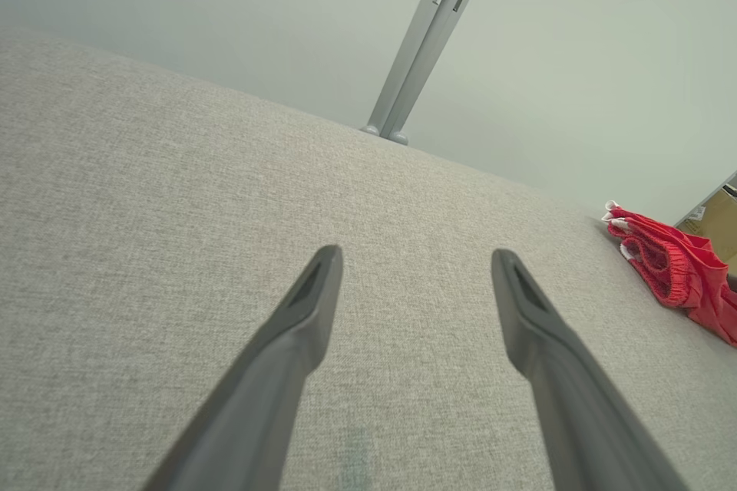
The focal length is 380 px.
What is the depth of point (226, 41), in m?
0.46
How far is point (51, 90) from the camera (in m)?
0.20
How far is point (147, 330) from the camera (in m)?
0.14
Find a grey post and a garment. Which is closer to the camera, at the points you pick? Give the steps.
Grey post: at (420, 54), depth ~ 56.6 cm
Garment: at (681, 283), depth ~ 34.2 cm
Comparison: 34.2 < 56.6
Closer to the camera: garment
